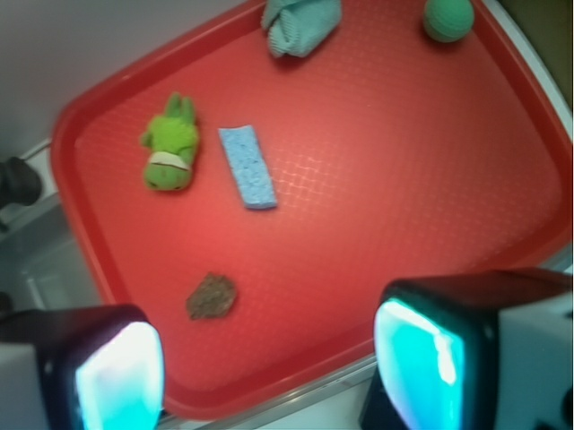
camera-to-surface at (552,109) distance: 21.7 centimetres
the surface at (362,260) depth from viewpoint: 23.0 centimetres
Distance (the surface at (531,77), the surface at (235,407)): 35.8 centimetres
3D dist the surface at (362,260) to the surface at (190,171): 15.3 centimetres
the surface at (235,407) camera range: 21.7 centimetres
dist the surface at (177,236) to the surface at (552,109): 32.8 centimetres
